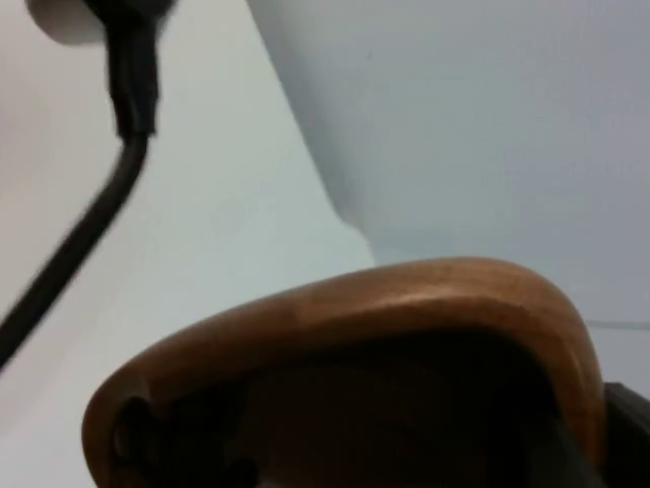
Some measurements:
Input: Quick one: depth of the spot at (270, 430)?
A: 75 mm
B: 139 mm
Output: B
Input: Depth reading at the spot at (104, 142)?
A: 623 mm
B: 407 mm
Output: B
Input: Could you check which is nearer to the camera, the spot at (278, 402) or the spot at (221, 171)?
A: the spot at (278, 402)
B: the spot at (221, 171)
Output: A
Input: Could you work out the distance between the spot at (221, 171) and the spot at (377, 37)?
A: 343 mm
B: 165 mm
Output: B
